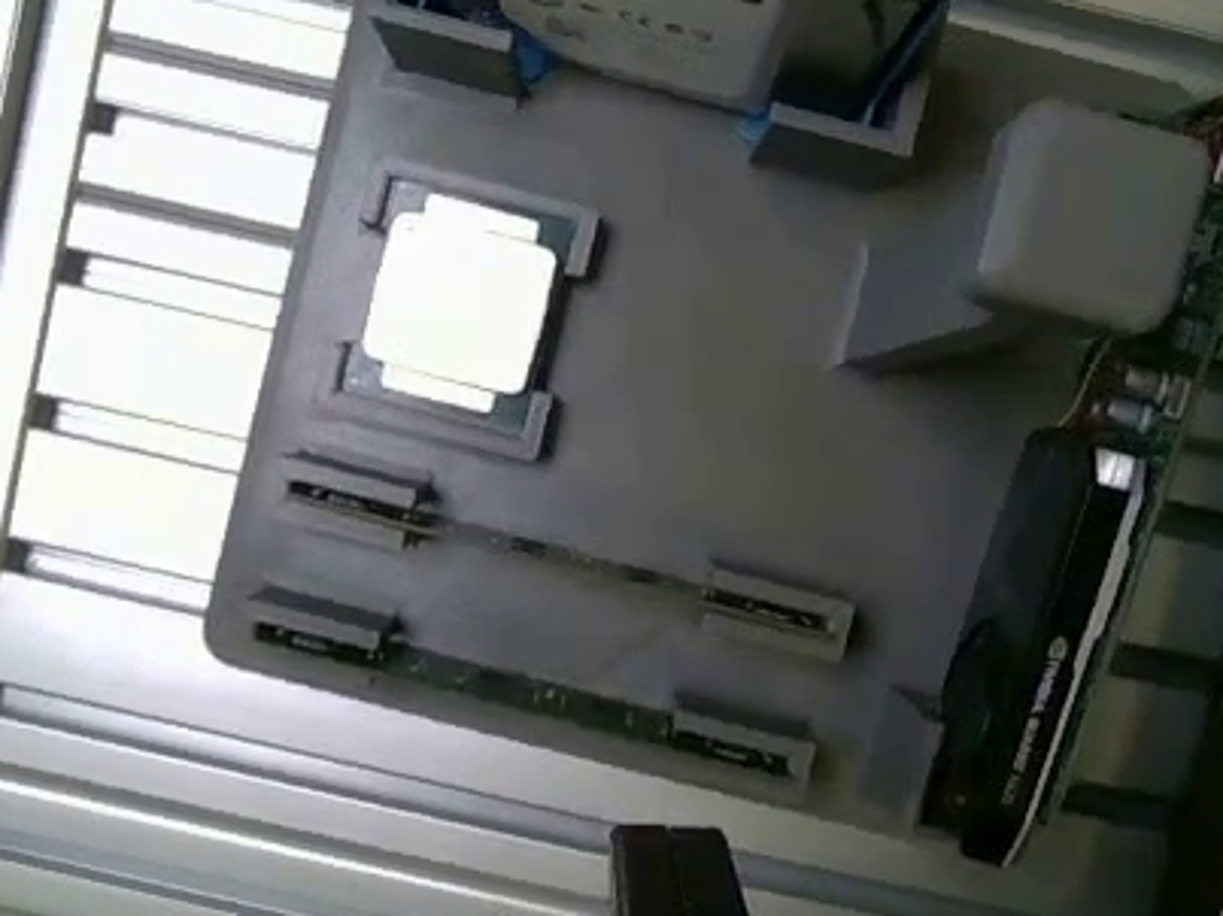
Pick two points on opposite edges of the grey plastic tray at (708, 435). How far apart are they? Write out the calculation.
Real size ≈ 16.5 cm
Edges: (585, 753), (740, 135)
Apparent size = √((740 - 585)² + (753 - 135)²) = 637 px
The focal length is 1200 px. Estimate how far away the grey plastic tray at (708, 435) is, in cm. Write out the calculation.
Depth = focal length · real size / apparent size = 1200 · 16.5 / 637 = 31.1 cm
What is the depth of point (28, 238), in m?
0.318
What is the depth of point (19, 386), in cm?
32.1
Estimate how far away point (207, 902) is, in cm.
33.1
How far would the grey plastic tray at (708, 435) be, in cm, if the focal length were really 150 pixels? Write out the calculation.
Depth = focal length · real size / apparent size = 150 · 16.5 / 637 = 3.9 cm
